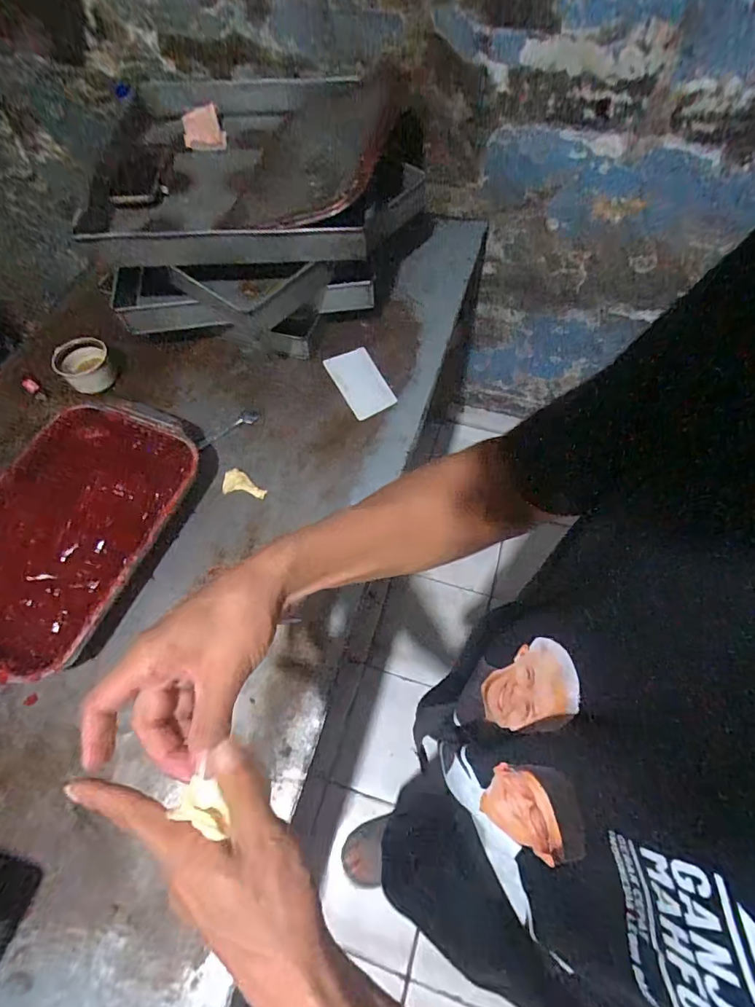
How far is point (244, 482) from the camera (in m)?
0.765
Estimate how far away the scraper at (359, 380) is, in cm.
86.4
